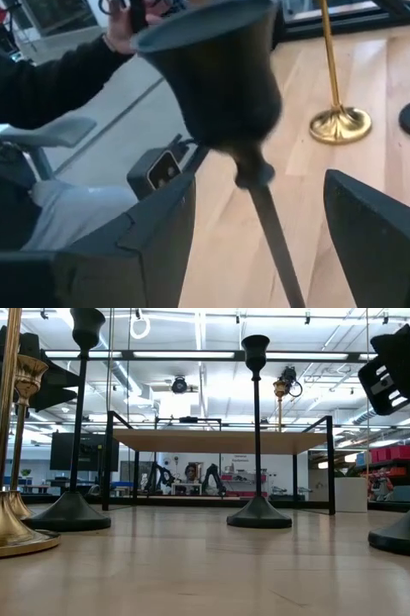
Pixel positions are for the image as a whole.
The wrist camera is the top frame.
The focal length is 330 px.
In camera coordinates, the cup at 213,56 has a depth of 6.4 cm.
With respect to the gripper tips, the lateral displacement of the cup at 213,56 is 1.4 cm to the left.
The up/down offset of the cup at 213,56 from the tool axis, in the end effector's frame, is 4.6 cm up.
